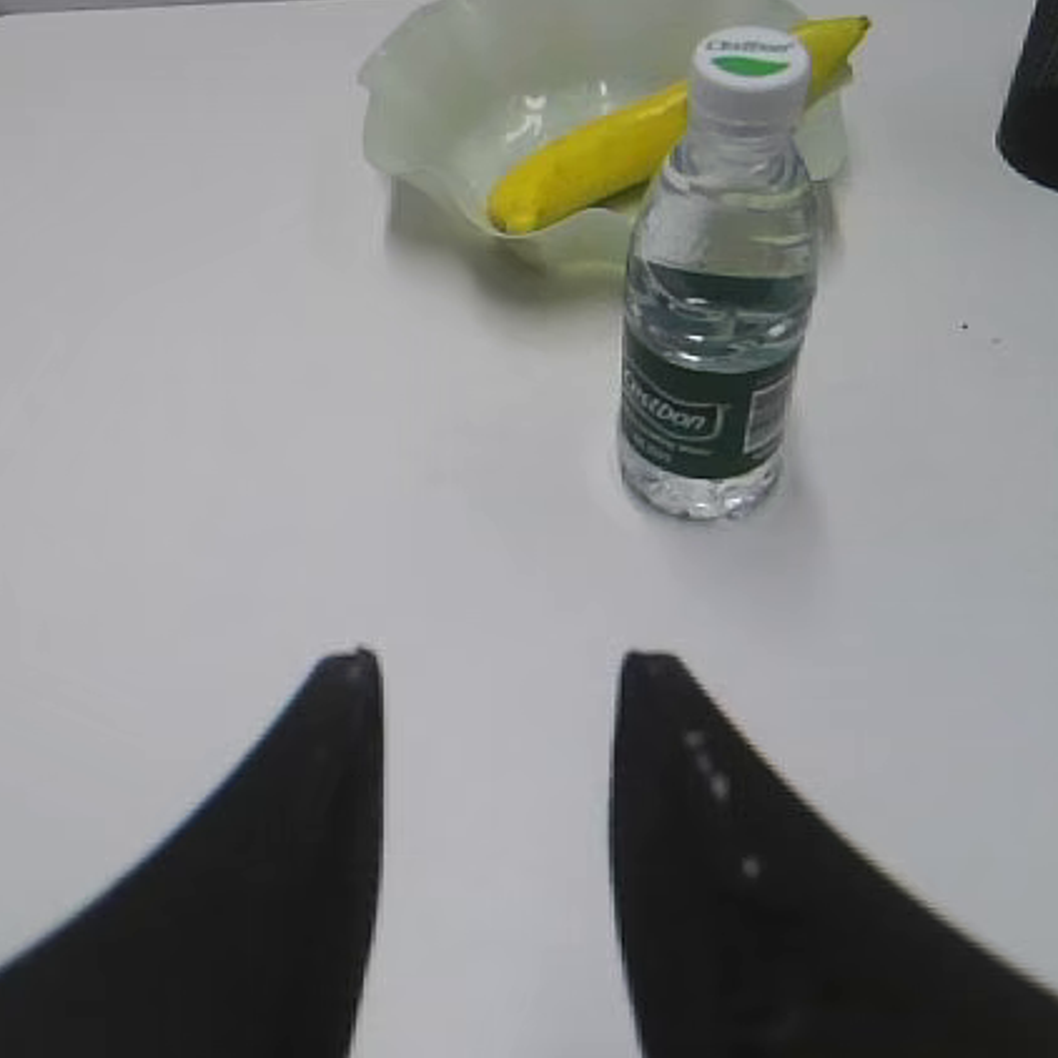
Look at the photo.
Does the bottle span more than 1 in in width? Yes.
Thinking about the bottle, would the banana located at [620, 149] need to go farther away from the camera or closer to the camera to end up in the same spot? Closer.
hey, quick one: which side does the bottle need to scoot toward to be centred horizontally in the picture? Left.
